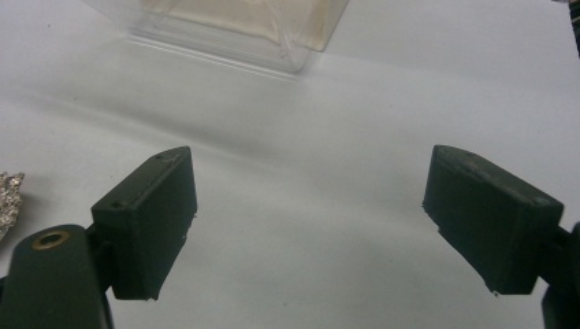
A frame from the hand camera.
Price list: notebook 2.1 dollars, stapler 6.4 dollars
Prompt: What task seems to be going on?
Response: Unclear, maybe getting ready to grasp something

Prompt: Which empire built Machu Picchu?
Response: The Inca Empire

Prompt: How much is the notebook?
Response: 2.1 dollars

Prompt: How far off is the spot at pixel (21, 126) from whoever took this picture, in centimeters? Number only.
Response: 16.2

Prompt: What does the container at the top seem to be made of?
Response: It seems to be made of clear plastic.

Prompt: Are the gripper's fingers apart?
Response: Yes, they're apart.

